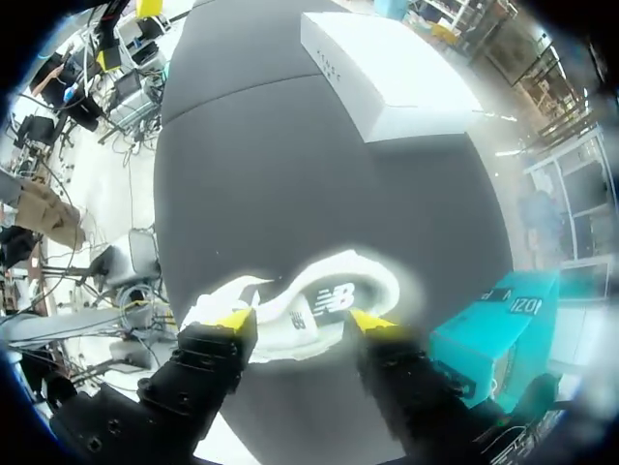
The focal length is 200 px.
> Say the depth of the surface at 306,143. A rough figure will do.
About 31 cm.
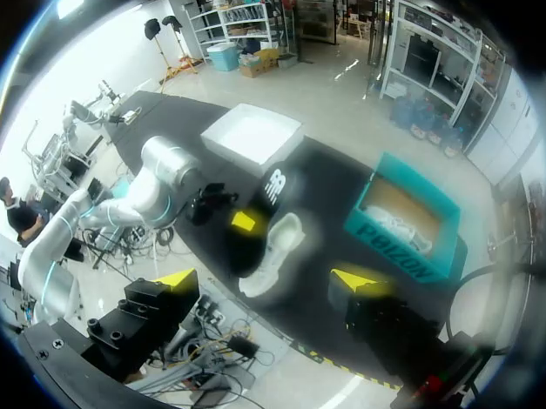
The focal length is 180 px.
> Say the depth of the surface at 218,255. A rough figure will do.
About 62 cm.
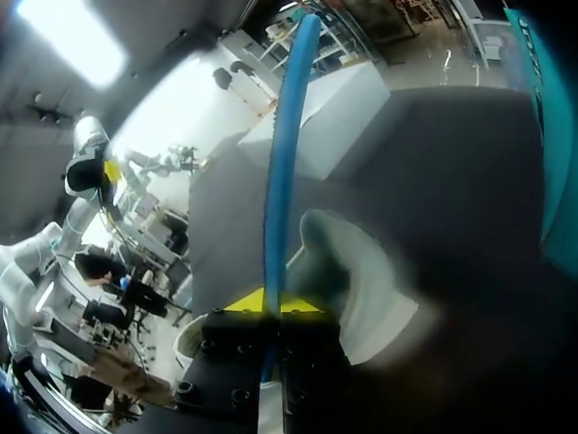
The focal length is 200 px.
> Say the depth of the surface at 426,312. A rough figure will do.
About 13 cm.
